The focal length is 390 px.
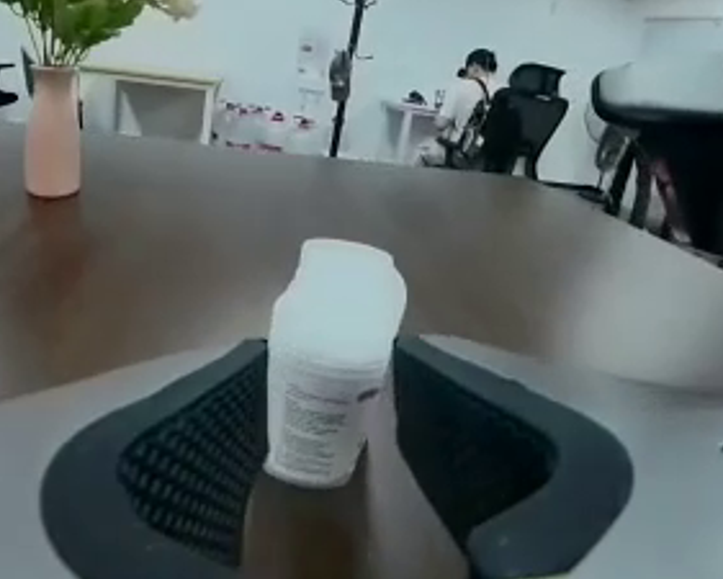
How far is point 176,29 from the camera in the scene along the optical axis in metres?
2.299

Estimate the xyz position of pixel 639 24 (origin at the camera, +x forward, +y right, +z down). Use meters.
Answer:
(3.339, 3.407, -2.786)

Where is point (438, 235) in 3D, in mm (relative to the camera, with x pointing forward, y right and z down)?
(429, 85, -57)

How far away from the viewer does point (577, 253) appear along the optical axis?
452 millimetres

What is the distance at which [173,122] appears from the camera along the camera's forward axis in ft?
8.836

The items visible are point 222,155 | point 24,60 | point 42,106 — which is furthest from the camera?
point 24,60

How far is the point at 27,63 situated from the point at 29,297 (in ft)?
9.701

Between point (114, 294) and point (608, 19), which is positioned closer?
point (114, 294)

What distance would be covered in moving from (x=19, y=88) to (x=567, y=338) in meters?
3.683

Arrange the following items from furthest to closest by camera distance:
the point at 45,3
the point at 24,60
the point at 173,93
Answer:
the point at 173,93 → the point at 24,60 → the point at 45,3

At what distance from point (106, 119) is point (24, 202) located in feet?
9.975

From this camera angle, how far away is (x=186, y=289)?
0.254m

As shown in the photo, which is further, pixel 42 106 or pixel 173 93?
pixel 173 93

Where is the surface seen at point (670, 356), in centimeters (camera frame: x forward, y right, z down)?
(28.4, 24.3, 6.9)

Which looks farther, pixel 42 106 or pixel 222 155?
pixel 222 155

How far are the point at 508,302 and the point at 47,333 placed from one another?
32.3 cm

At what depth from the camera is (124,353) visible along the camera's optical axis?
193 millimetres

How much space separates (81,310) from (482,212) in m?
0.483

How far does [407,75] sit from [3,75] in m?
3.453

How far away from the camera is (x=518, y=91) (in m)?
1.668

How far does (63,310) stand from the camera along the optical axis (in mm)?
202

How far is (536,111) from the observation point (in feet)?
5.690

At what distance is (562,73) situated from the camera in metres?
1.627
